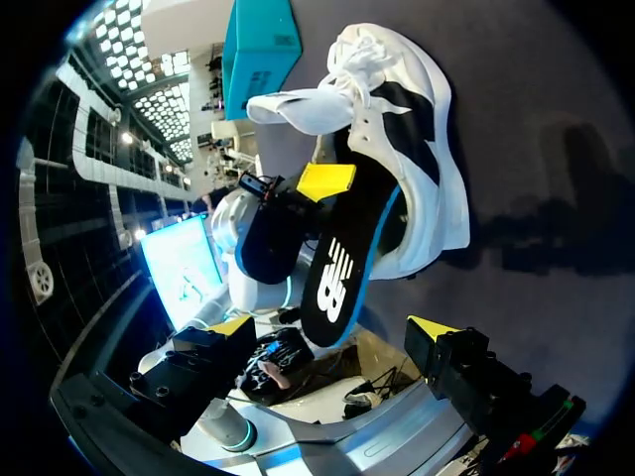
(1) The spot at pixel <266, 129> is less than 130 cm from camera, true? Return a boolean.
Solution: True
(2) is the spot at pixel <379, 349> further away than 400 cm from cam
Return a boolean.
Solution: False
(3) depth of the spot at pixel <440, 256>
Give it in centimetres.
Solution: 22 cm
(4) Along the viewing direction, how far away is the spot at pixel <198, 261> (centimetres)?
Solution: 153 cm
(5) Find the depth of the spot at pixel <345, 104>. Give it in centimetres.
Solution: 12 cm
(6) I'd like the distance from the camera to the spot at pixel <154, 286>. Give it in centimetres.
Solution: 132 cm
